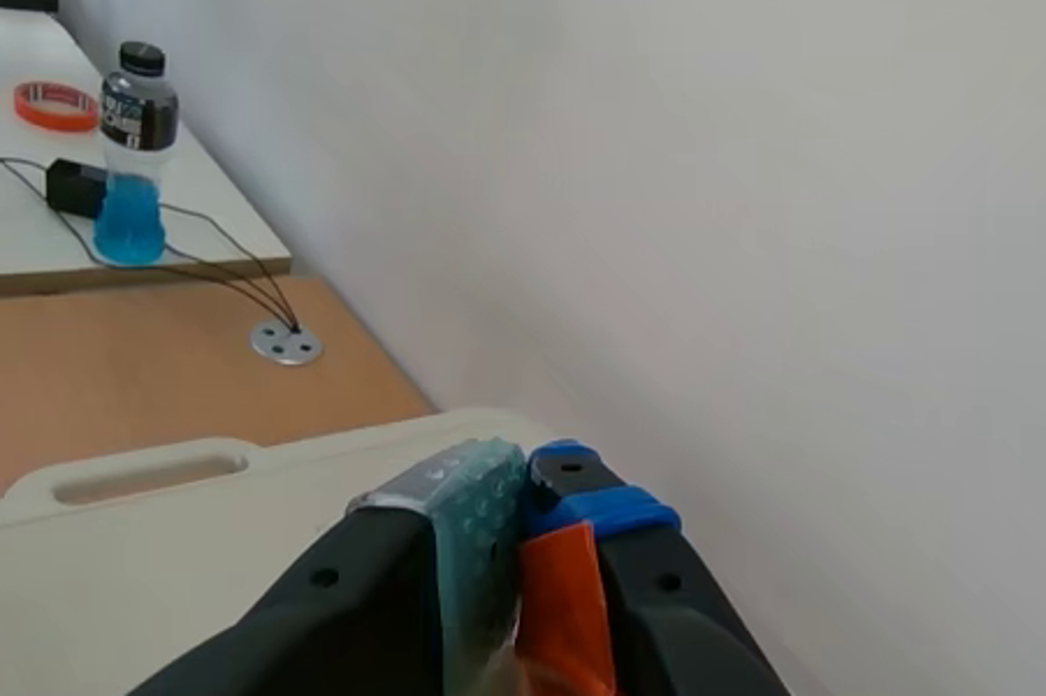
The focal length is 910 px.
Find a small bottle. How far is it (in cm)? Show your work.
Position in the image: (142, 110)
Edges: (131, 263), (143, 43)
Apparent span = √((143 - 131)² + (263 - 43)²) = 220 px
Actual span ≈ 22.4 cm
Depth = focal length × actual span / apparent span = 910 × 22.4 / 220 = 92.7 cm
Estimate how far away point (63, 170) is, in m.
0.951
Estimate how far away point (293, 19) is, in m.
1.003
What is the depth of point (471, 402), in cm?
93.5
